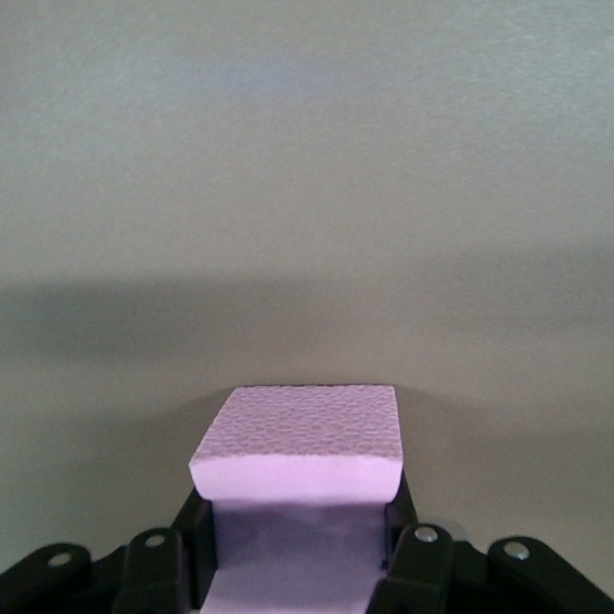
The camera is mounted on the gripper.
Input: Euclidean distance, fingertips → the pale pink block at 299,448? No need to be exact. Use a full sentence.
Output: Measured at the fingertips, my distance to the pale pink block at 299,448 is 40 mm.
